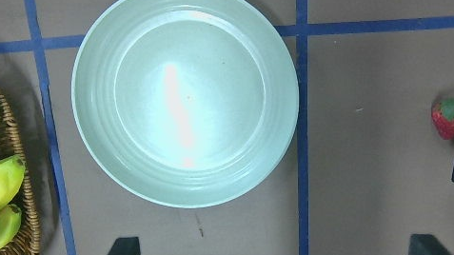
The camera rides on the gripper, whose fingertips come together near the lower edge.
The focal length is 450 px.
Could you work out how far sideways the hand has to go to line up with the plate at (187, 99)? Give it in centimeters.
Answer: 6.6 centimeters left.
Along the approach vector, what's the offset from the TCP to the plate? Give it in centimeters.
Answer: 24.8 centimeters.
